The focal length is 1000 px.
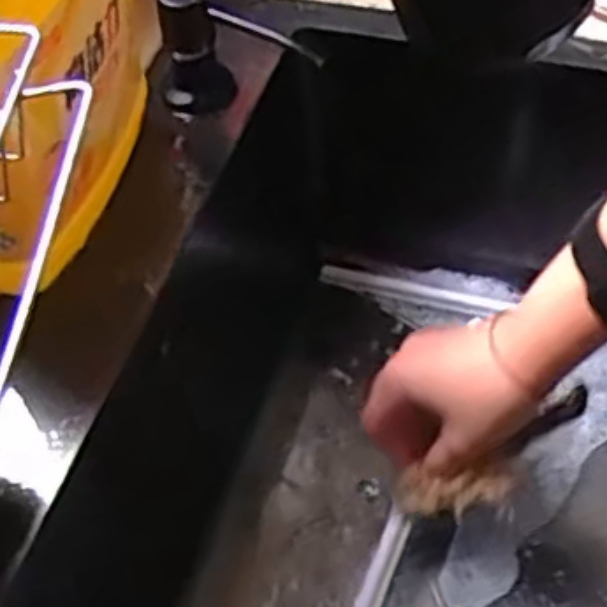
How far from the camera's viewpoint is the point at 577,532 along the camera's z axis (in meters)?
0.633

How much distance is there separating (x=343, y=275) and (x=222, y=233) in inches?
3.69

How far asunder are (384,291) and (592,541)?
0.215 m

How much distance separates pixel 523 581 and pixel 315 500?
0.133m

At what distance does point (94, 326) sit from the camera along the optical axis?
474 mm

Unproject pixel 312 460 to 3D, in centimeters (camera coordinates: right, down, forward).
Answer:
(0.5, 10.0, 66.0)

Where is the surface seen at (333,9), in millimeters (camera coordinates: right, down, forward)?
(19, -185, 620)

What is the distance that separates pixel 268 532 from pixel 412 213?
26.7cm

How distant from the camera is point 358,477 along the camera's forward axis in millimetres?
656

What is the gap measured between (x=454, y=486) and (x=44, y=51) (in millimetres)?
324

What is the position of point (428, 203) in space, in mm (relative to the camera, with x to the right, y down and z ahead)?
(94, -77, 761)

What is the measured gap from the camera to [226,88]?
566 millimetres

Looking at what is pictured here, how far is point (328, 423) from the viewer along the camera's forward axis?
0.671 metres

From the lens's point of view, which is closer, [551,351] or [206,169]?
[551,351]

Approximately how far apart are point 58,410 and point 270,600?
0.717 ft

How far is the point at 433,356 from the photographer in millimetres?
541

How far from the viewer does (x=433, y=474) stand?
1.869ft

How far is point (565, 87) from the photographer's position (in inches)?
27.54

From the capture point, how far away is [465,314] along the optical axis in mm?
720
